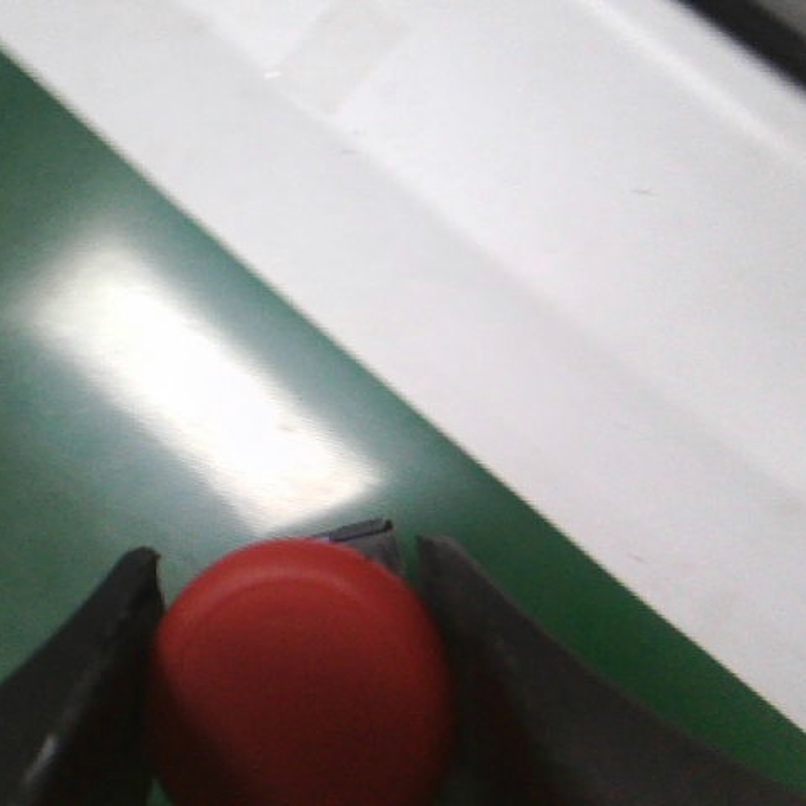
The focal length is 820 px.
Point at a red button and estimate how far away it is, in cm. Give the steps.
Pixel: (301, 689)
Edges: (151, 672), (447, 672)
Span in pixels = 447 - 151 = 296 px
Actual span ≈ 3.4 cm
Distance from the camera = focal length × actual span / span in pixels = 820 × 3.4 / 296 = 9.4 cm
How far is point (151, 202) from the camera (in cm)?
23.6
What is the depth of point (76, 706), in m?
0.076
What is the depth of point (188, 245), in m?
0.232
